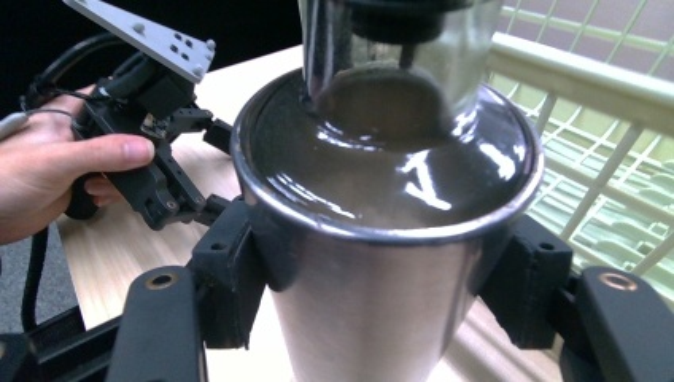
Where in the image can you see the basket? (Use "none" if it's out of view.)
x=573, y=75

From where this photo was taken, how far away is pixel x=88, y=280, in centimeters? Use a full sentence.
Looking through the camera, pixel x=88, y=280 is about 23.0 centimeters away.

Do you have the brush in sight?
no

